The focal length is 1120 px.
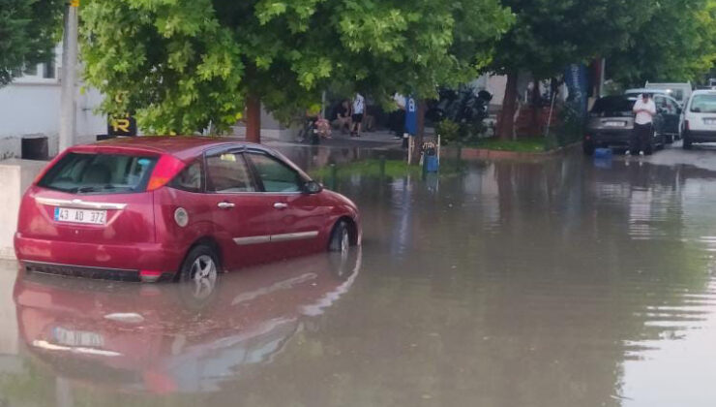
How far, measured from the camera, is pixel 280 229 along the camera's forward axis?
37.4 ft

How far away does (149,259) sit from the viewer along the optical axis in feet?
31.9

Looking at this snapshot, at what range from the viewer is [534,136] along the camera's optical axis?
3397 cm

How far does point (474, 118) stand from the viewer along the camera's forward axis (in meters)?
33.7

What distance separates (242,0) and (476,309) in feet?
19.0

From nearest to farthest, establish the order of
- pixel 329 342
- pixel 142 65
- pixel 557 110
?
pixel 329 342
pixel 142 65
pixel 557 110

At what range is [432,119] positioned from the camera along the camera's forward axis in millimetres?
38250

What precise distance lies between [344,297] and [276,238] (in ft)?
5.08

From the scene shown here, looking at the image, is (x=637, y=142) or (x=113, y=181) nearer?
(x=113, y=181)

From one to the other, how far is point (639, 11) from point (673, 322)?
65.2 ft

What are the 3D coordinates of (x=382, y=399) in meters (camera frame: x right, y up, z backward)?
(0.15, -1.20, -6.85)

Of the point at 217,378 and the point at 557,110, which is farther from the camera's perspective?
the point at 557,110

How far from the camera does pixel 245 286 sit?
10414mm

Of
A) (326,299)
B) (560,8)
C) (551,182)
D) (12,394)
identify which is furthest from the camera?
(560,8)

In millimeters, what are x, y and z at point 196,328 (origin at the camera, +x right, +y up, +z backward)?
(-1243, -967, -8664)

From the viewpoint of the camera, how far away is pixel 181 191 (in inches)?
393

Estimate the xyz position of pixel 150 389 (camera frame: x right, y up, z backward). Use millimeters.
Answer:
(-1289, -1151, -6973)

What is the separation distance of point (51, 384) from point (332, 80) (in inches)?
309

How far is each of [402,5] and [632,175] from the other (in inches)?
456

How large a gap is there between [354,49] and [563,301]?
4.74m

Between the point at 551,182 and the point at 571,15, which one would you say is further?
the point at 571,15

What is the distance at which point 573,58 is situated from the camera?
28.0 meters

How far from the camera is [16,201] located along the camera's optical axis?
437 inches
